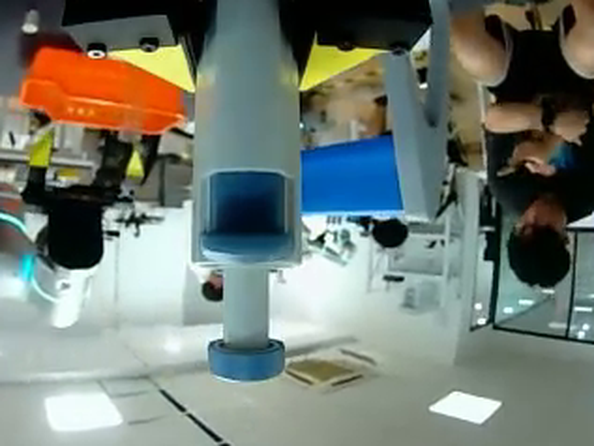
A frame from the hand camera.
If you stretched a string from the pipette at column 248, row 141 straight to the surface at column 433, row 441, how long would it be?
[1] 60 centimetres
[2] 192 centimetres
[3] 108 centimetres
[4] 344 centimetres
[4]
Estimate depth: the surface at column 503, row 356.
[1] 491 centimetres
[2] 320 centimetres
[1]
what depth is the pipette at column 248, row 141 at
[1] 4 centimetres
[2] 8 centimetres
[2]
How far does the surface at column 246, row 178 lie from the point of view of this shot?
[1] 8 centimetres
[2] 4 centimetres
[1]
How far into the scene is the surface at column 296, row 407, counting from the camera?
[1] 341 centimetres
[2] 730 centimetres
[1]
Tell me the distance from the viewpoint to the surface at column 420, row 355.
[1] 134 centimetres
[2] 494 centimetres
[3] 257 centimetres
[2]
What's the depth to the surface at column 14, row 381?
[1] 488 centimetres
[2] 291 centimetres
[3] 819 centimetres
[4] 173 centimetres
[2]
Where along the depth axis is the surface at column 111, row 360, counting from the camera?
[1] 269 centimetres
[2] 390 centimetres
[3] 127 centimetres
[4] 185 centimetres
[2]
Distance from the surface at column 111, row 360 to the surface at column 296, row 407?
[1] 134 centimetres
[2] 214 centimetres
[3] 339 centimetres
[2]
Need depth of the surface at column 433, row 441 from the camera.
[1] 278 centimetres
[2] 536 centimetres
[1]
